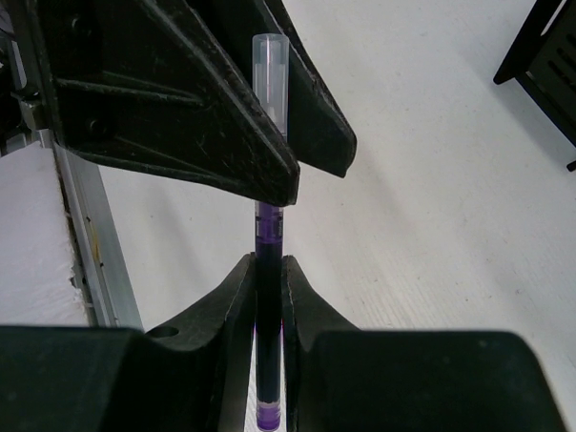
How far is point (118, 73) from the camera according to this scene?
0.352 ft

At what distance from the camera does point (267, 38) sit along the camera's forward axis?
11.1cm

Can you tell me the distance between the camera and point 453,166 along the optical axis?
320mm

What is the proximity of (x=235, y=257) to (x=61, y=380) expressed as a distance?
29.0cm

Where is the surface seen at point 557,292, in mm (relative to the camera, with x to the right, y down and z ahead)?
(201, 57, 276)

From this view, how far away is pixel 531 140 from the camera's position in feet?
1.046

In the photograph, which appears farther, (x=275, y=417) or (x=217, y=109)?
(x=275, y=417)

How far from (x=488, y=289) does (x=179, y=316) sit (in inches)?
10.53

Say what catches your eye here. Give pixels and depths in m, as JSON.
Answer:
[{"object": "purple pen", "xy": [269, 236], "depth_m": 0.125}]

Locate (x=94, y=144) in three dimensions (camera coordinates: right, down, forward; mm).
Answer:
(-62, -23, 119)

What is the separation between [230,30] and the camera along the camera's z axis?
138 millimetres

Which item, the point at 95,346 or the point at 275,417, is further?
the point at 275,417

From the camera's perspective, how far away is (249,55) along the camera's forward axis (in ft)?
0.451

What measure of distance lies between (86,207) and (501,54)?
0.423 metres

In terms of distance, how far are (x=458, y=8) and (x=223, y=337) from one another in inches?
16.73

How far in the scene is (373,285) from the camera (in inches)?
11.65

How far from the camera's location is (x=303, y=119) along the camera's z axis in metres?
0.135

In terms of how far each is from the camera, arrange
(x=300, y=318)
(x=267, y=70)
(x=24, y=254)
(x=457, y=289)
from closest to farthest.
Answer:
(x=300, y=318) → (x=267, y=70) → (x=457, y=289) → (x=24, y=254)
